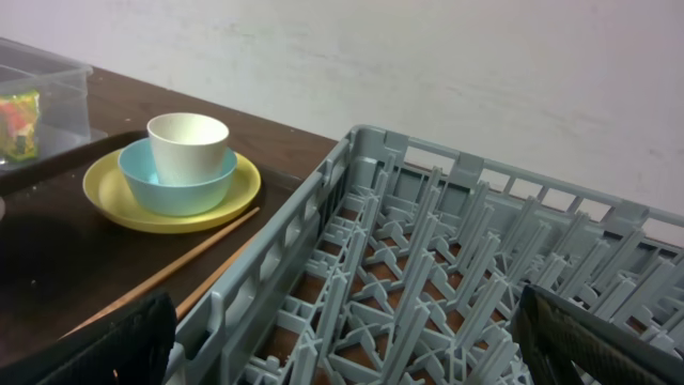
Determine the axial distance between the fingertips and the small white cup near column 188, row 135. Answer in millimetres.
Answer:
approx. 287 mm
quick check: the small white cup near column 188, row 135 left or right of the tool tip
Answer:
left
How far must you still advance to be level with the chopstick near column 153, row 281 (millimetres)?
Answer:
approx. 157 mm
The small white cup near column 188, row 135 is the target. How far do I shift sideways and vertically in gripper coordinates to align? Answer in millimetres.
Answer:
left by 162 mm / down by 28 mm
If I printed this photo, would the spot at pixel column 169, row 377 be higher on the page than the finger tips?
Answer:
no
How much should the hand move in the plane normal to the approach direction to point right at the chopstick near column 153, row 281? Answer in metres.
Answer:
left by 0.156 m / down by 0.117 m
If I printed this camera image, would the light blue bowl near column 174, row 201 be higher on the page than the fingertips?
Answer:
yes
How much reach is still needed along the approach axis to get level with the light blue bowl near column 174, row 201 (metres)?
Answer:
approx. 0.237 m
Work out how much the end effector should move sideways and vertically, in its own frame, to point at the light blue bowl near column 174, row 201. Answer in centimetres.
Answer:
left by 16.5 cm / down by 8.2 cm
